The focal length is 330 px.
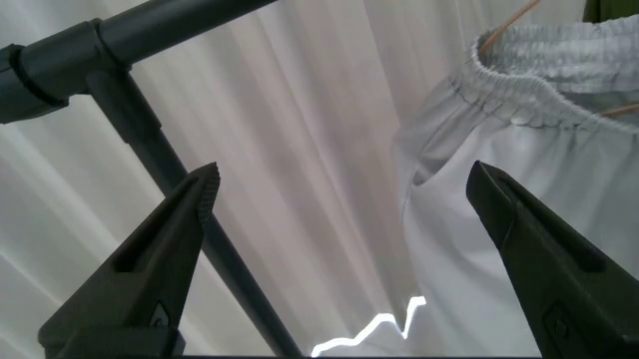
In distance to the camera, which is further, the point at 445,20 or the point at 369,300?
the point at 369,300

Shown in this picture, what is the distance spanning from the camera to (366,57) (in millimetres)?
773

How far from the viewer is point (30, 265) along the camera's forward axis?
2.634 ft

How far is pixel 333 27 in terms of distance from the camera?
0.730 m

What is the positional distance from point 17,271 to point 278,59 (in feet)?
2.746

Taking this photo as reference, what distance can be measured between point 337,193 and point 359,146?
0.485ft

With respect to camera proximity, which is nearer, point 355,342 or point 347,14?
point 347,14

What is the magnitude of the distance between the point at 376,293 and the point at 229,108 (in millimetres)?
767

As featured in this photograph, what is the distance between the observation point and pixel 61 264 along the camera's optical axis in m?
0.821

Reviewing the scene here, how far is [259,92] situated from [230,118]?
0.305 ft

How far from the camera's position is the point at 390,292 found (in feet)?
3.613

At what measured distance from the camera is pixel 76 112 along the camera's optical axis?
687 mm

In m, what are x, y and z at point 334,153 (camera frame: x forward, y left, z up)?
(0.860, -0.046, 0.076)

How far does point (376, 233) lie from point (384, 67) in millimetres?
484

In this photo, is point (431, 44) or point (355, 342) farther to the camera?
point (355, 342)

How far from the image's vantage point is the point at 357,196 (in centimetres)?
92.6

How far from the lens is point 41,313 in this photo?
0.855 metres

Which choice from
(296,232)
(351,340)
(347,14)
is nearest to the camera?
(347,14)

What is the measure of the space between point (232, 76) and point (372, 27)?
0.342 metres

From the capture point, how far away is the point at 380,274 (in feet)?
3.477

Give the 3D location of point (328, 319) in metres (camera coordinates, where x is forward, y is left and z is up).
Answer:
(1.113, -0.039, -0.475)

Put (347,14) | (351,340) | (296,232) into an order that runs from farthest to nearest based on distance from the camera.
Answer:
1. (351,340)
2. (296,232)
3. (347,14)

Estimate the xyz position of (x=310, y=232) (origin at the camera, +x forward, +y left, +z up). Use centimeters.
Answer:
(94.8, 2.2, -14.9)
